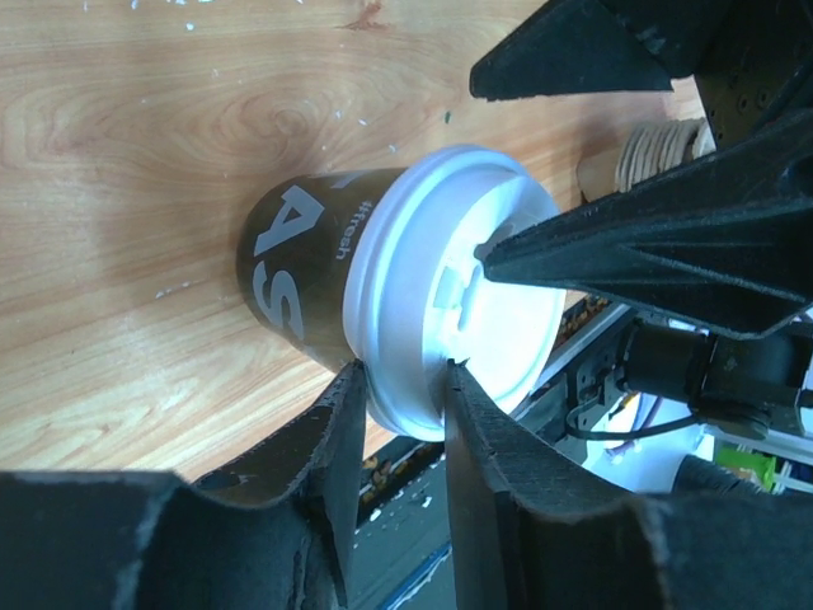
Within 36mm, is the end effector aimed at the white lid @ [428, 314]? yes
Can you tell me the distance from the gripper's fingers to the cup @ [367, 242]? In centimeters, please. 3.7cm
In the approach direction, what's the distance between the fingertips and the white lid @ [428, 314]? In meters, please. 0.005m
